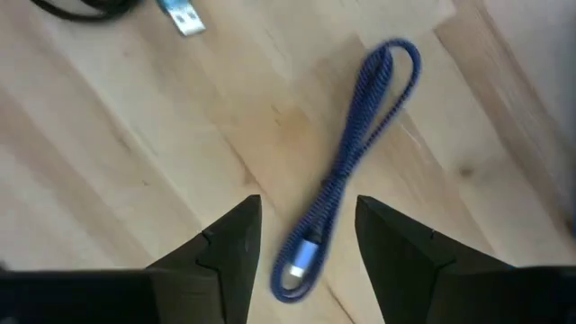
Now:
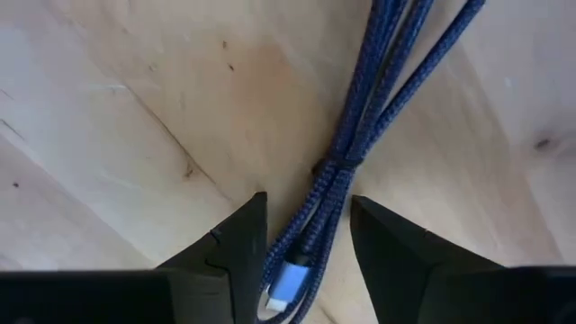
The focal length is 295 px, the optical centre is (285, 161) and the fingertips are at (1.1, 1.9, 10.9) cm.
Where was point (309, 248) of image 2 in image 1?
[318, 231]
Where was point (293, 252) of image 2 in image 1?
[308, 233]
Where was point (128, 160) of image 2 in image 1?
[213, 172]
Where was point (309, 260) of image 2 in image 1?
[318, 239]
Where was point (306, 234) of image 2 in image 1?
[317, 221]
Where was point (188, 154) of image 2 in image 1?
[248, 170]
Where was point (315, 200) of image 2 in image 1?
[322, 199]
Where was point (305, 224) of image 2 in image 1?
[316, 215]
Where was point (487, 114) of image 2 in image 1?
[427, 152]
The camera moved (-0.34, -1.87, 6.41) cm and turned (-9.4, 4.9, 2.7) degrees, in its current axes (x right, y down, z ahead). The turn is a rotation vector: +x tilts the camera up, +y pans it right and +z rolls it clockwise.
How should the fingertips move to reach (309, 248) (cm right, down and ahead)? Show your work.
Match in image 1: (318, 231)
Lens distortion: small
Corrected for the turn = (318, 231) rotated by (9.4, -4.9, -2.7) degrees = (294, 180)
Disparity in y = 180 − 248 = -68 px
Pixels from centre = 180 − 161 = 19 px
Depth = (focal length × move down − pixels from centre × move ahead) ÷ disparity = (295 × (-1.87) − 19 × 6.41) ÷ (-68) = (-551.65 − 121.79) ÷ (-68) = -673.44 ÷ (-68) = 9.9 cm
Right of the camera = (x − centre x) × depth ÷ focal length = (309 − 285) × 9.9 ÷ 295 = 0.8 cm
Down from the camera = (y − centre y) × depth ÷ focal length = (248 − 161) × 9.9 ÷ 295 = 2.9 cm
Offset = (right, down, depth) − fingertips = (0.8, 2.9, 9.9) − (1.1, 1.9, 10.9) = (-0.3, 1.0, -1.0) cm
Would closing now pinch that exact spot? yes
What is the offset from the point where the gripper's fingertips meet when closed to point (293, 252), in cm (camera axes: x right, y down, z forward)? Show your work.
Match in image 1: (308, 233)
Lens distortion: small
Corrected for the turn = (308, 233) rotated by (9.4, -4.9, -2.7) degrees = (285, 183)
Disparity in y = 183 − 252 = -69 px
Pixels from centre = 183 − 161 = 22 px
Depth = (focal length × move down − pixels from centre × move ahead) ÷ disparity = (295 × (-1.87) − 22 × 6.41) ÷ (-69) = (-551.65 − 141.02) ÷ (-69) = -692.67 ÷ (-69) = 10.0 cm
Right of the camera = (x − centre x) × depth ÷ focal length = (293 − 285) × 10.0 ÷ 295 = 0.3 cm
Down from the camera = (y − centre y) × depth ÷ focal length = (252 − 161) × 10.0 ÷ 295 = 3.1 cm
Offset = (right, down, depth) − fingertips = (0.3, 3.1, 10.0) − (1.1, 1.9, 10.9) = (-0.8, 1.2, -0.9) cm
Would closing now pinch that exact spot? yes
